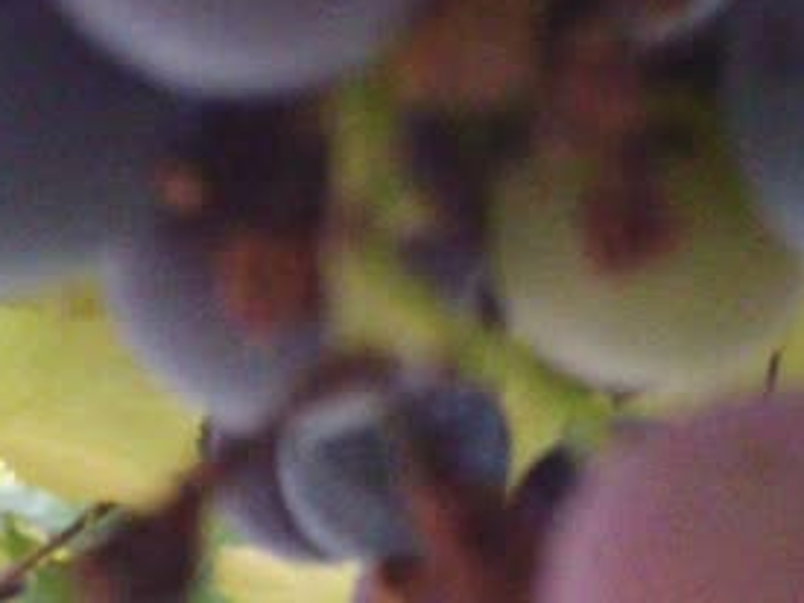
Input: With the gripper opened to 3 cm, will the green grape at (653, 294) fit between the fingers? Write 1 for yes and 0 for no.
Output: 1
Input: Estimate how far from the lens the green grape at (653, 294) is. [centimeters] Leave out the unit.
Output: 19.0
